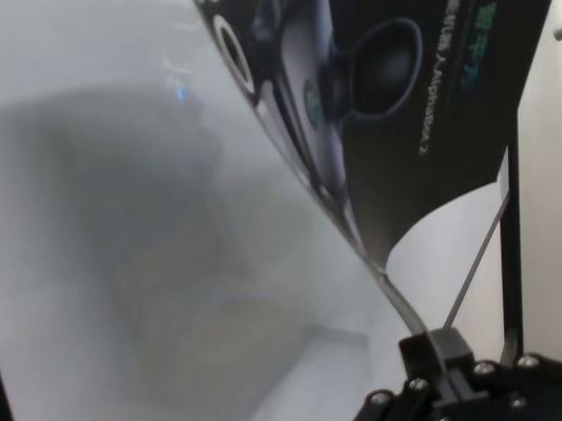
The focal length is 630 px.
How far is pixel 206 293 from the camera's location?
0.947 ft

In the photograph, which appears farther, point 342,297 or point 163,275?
point 342,297

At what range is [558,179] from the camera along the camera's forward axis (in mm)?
1369

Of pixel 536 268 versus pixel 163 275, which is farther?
pixel 536 268

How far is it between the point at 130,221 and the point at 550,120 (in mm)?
1296

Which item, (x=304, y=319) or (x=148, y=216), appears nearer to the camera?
(x=148, y=216)

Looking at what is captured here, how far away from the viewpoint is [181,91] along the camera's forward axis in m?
0.269

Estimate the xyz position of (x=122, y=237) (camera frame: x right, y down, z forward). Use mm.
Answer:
(-60, 10, 239)

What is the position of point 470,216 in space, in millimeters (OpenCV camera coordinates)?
(306, 10, 1023)

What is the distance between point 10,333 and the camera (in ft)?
0.634

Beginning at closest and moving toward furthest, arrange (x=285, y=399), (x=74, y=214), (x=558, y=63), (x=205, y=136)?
(x=74, y=214), (x=205, y=136), (x=285, y=399), (x=558, y=63)

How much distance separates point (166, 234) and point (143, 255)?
0.016 m

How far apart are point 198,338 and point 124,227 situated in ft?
0.231

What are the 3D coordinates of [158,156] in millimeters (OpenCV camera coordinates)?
(-49, -22, 257)

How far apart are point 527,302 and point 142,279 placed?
1.348 m

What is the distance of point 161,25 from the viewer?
25.6 cm

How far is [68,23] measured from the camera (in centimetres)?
21.4

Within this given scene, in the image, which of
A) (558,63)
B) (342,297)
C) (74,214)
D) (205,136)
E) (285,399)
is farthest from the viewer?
(558,63)

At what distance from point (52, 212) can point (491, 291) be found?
1.274m

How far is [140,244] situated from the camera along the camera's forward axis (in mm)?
248

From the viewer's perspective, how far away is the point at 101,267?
0.229 meters

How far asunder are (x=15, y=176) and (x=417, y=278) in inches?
22.29

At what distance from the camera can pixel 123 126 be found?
23.9 cm
